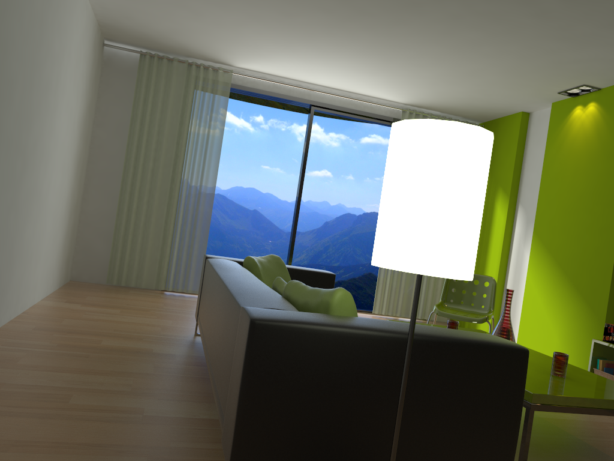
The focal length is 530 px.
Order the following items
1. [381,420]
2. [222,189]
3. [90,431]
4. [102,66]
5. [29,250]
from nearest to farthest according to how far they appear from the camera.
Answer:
[381,420] < [90,431] < [29,250] < [102,66] < [222,189]

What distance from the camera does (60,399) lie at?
94.5 inches

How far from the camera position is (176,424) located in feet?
7.60

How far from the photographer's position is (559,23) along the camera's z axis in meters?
3.77

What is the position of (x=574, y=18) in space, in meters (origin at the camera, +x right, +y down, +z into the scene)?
(1.85, -1.46, 3.68)

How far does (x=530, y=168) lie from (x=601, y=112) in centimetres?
114

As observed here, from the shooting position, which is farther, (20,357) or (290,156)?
(290,156)

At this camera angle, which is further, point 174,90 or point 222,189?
point 222,189

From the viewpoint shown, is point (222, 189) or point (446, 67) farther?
point (222, 189)

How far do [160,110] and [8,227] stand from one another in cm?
287

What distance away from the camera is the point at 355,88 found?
6.18 meters

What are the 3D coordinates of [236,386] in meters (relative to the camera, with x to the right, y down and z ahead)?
(-0.22, 0.49, 1.69)

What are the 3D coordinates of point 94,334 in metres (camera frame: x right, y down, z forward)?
(-1.46, 0.71, 3.65)

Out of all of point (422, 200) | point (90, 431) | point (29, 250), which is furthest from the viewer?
point (29, 250)

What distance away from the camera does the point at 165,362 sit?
10.6 feet

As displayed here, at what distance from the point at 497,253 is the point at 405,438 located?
4.81 metres

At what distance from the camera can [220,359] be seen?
2.24 metres

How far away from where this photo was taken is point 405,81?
5.63m

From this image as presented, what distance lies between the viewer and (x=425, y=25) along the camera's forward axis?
4147 mm

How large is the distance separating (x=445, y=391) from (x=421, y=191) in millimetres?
788

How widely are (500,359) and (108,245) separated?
16.4 ft

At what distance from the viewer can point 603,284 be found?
462 cm

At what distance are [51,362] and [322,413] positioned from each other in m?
1.91
